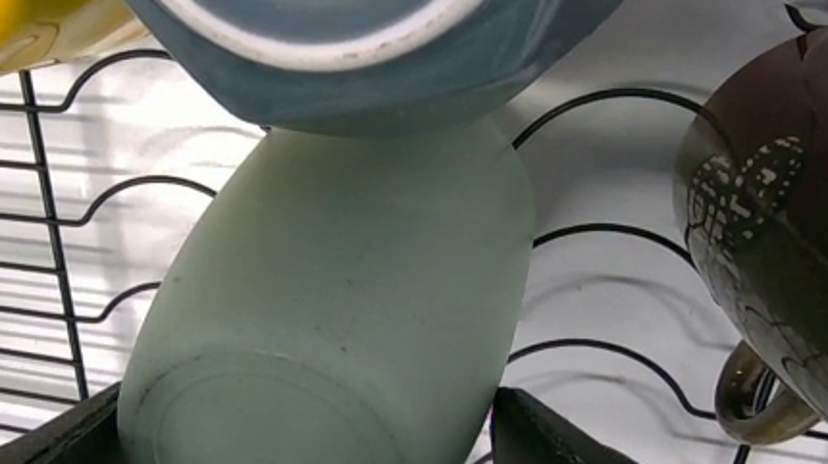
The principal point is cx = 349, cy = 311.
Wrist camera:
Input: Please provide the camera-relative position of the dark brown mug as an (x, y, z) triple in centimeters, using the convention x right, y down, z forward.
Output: (7.9, -1.9, 12.4)
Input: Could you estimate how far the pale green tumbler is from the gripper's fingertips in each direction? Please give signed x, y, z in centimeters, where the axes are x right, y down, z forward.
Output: (0.2, -1.3, -4.3)
